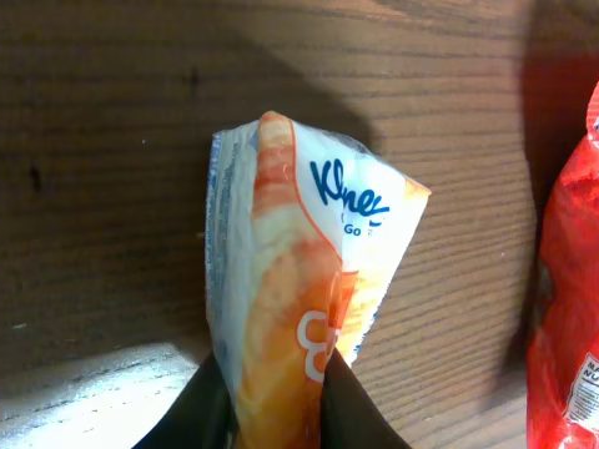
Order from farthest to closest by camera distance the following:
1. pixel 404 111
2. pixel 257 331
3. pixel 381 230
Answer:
pixel 404 111, pixel 381 230, pixel 257 331

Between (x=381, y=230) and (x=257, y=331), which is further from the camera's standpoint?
(x=381, y=230)

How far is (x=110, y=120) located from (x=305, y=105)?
0.153 feet

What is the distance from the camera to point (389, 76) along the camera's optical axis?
0.114 metres

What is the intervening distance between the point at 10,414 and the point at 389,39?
5.10 inches

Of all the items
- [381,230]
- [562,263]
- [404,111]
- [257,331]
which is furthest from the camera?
[562,263]

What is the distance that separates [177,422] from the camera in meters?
0.060

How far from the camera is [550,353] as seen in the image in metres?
0.162

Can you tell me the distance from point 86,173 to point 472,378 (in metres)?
0.163

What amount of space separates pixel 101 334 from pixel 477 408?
6.25 inches

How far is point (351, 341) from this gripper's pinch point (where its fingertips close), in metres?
0.024

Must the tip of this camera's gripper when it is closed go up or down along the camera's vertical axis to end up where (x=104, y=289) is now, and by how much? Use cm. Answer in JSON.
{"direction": "up", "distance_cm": 1.9}

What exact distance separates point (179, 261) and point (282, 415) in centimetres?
4.3

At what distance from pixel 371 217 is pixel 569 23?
0.121 metres

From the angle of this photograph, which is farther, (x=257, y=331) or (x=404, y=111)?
(x=404, y=111)

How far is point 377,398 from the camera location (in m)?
0.143

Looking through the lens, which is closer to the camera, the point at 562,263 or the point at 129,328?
the point at 129,328

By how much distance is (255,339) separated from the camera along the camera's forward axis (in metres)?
0.069

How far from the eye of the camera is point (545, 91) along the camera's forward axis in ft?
0.494

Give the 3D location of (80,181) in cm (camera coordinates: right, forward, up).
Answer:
(-4.5, 7.9, 0.9)

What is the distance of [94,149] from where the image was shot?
0.261ft

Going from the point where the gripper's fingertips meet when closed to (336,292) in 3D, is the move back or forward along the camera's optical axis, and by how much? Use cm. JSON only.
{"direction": "back", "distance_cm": 2.0}

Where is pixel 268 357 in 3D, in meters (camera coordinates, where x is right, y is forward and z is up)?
(-0.005, 0.069, -0.023)

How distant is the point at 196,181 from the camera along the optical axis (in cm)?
9.2

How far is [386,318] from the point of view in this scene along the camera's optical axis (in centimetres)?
13.6

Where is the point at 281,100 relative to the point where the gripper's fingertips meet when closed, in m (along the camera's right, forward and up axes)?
(0.005, 0.004, 0.064)

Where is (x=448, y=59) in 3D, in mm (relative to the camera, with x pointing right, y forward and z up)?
(44, 123, 49)
